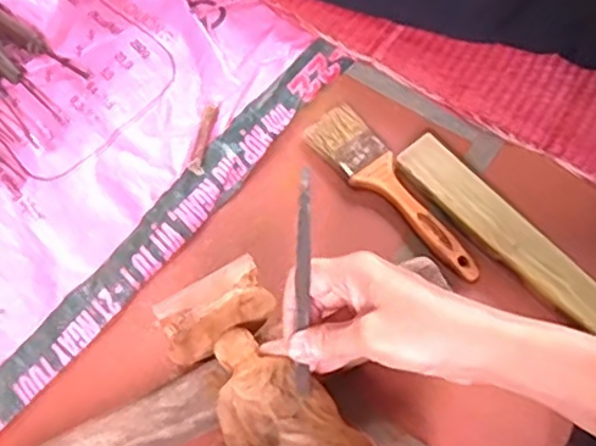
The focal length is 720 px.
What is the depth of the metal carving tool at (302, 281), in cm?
44.5
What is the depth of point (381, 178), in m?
0.586
